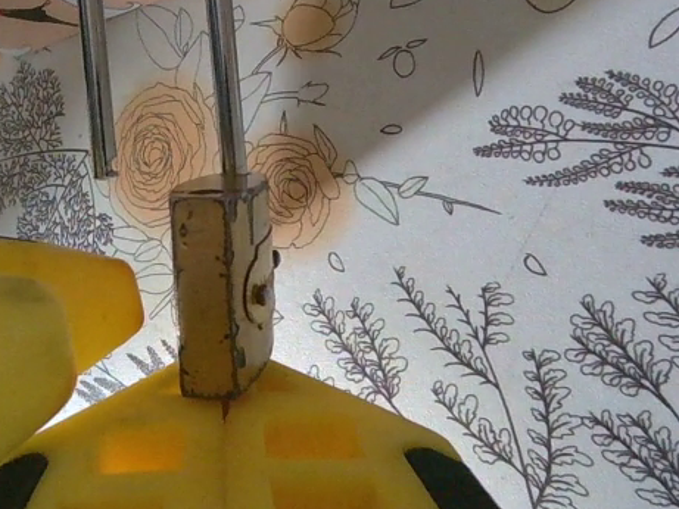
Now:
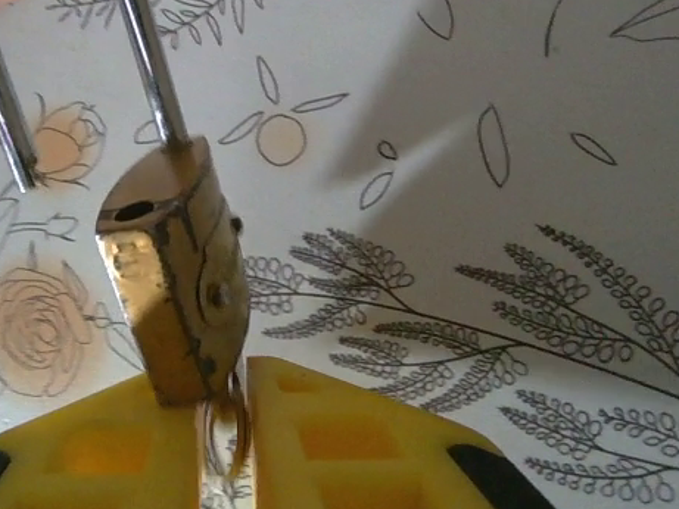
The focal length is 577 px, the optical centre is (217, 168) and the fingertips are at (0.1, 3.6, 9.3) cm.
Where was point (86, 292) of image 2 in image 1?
[335, 151]
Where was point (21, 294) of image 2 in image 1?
[272, 157]
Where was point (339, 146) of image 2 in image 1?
out of view
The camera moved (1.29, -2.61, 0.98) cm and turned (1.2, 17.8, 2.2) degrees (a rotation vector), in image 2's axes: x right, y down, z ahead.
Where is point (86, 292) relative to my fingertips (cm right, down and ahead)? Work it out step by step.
Same point in image 1: (335, 151)
Lens distortion: small
With the camera's turn undone = (335, 151) rotated by (-1.2, -17.8, -2.2) degrees = (153, 162)
Disparity in y = 162 - 292 = -130 px
Pixels from centre = 162 - 168 = -6 px
Depth = (focal length * move down - pixels from centre * move ahead) / disparity = (577 * (-2.61) - (-6) * 0.98) / (-130) = (-1505.97 - (-5.88)) / (-130) = -1500.09 / (-130) = 11.5 cm
Right of the camera = (x - centre x) * depth / focal length = (86 - 217) * 11.5 / 577 = -2.6 cm
Down from the camera = (y - centre y) * depth / focal length = (292 - 168) * 11.5 / 577 = 2.5 cm
From the fingertips = (right, down, depth) - fingertips = (-2.6, 2.5, 11.5) - (0.1, 3.6, 9.3) = (-2.7, -1.1, 2.2) cm
Between the fingers? no
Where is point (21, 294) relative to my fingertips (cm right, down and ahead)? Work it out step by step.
Same point in image 1: (272, 157)
Lens distortion: small
With the camera's turn undone = (272, 157) rotated by (-1.2, -17.8, -2.2) degrees = (90, 170)
Disparity in y = 170 - 294 = -124 px
Pixels from centre = 170 - 168 = 2 px
Depth = (focal length * move down - pixels from centre * move ahead) / disparity = (577 * (-2.61) - 2 * 0.98) / (-124) = (-1505.97 - 1.96) / (-124) = -1507.93 / (-124) = 12.2 cm
Right of the camera = (x - centre x) * depth / focal length = (21 - 217) * 12.2 / 577 = -4.1 cm
Down from the camera = (y - centre y) * depth / focal length = (294 - 168) * 12.2 / 577 = 2.7 cm
From the fingertips = (right, down, depth) - fingertips = (-4.1, 2.7, 12.2) - (0.1, 3.6, 9.3) = (-4.2, -0.9, 2.9) cm
Between the fingers? no
